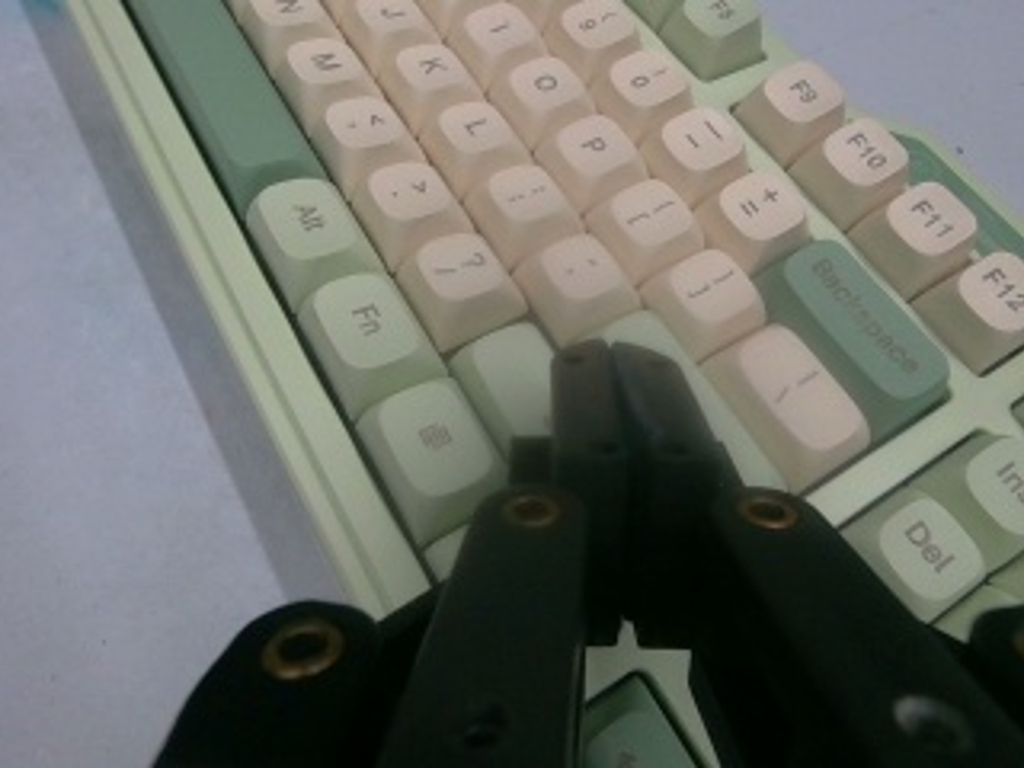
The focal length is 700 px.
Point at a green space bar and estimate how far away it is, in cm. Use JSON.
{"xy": [241, 120], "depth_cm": 13.0}
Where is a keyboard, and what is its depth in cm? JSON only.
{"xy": [475, 184], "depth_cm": 13.2}
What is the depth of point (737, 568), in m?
0.066
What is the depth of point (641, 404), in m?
0.084
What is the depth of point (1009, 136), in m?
0.215
